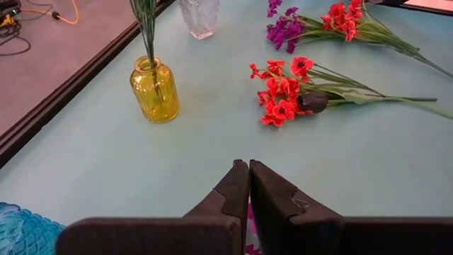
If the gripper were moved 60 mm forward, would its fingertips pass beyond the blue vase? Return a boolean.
true
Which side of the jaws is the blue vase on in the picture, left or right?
left
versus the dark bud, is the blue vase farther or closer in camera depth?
closer
